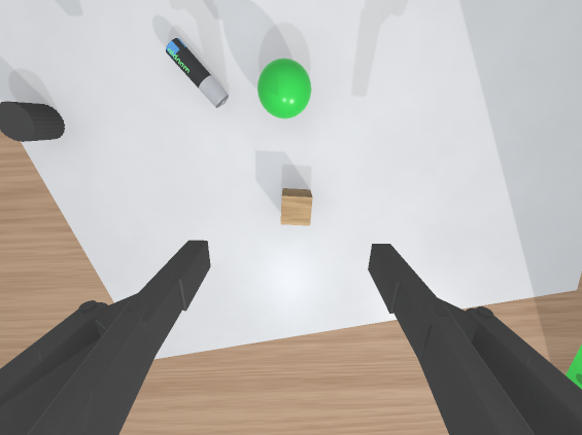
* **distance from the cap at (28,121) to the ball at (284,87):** 0.191 m
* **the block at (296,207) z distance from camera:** 0.213 m
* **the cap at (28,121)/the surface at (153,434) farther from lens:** the surface at (153,434)
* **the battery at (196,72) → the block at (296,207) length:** 0.127 m
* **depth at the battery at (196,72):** 0.188 m
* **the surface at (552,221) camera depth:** 0.246 m
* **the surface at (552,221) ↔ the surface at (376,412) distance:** 0.326 m
